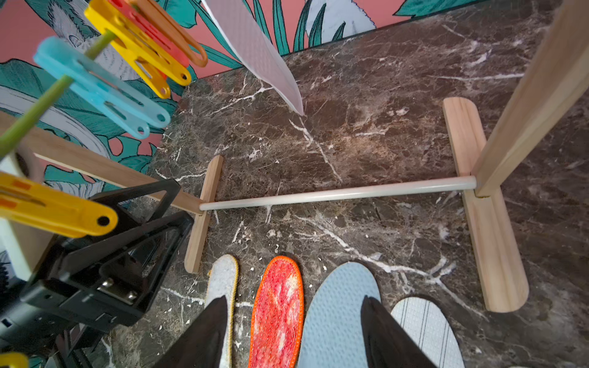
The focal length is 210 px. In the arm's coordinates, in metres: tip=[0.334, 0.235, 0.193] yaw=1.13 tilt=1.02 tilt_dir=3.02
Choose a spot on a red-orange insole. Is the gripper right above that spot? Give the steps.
Red-orange insole: pixel (279, 305)
Where the gripper would land: (364, 306)
Error right in the picture ≈ -0.110 m
Error up in the picture ≈ 0.000 m
Picture right, in the arm's axes = (cos(yaw), sin(yaw)) = (cos(1.13), sin(1.13)) = (0.427, 0.904)
Picture up, in the arm's axes = (-sin(yaw), cos(yaw)) = (-0.904, 0.427)
Move = error right × picture right + error up × picture up = -0.110 × (0.427, 0.904) + 0.000 × (-0.904, 0.427) = (-0.047, -0.099) m
Target = tip + move = (0.334, 0.235) + (-0.047, -0.099) = (0.287, 0.136) m
Distance to move = √((-0.047)² + (-0.099)²) = 0.110 m
Lined up (within 0.02 m)? 0.110 ≥ 0.02, so no
